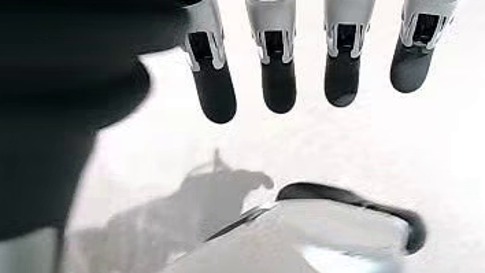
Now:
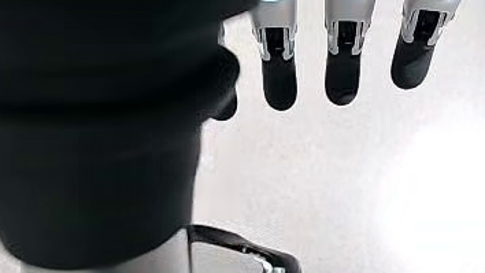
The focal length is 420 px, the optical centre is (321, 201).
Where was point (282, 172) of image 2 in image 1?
[403, 119]
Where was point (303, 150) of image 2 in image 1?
[427, 91]
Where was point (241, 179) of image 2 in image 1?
[356, 130]
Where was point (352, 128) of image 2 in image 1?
out of view
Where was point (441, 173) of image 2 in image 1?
out of view
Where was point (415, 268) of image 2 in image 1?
out of view
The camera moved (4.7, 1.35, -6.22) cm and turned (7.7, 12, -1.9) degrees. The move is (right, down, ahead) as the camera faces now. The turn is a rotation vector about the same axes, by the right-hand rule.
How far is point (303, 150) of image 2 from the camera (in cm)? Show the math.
Same point in image 1: (427, 91)
Lens distortion: small
Corrected for the turn = (427, 91) rotated by (-7.7, -12, 1.9) degrees = (338, 154)
Parallax in x = 338 - 303 = 35 px
Pixels from centre = 338 - 321 = 17 px
Depth = (focal length · move right - pixels from centre · move ahead) / parallax = (420 · 4.7 - 17 · (-6.22)) / 35 = (1974 - (-105.74)) / 35 = 2079.74 / 35 = 59.4 cm
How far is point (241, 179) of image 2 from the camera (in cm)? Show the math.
Same point in image 1: (356, 130)
Lens distortion: small
Corrected for the turn = (356, 130) rotated by (-7.7, -12, 1.9) degrees = (269, 187)
Parallax in x = 269 - 241 = 28 px
Pixels from centre = 269 - 321 = -52 px
Depth = (focal length · move right - pixels from centre · move ahead) / parallax = (420 · 4.7 - (-52) · (-6.22)) / 28 = (1974 - 323.44) / 28 = 1650.56 / 28 = 58.9 cm
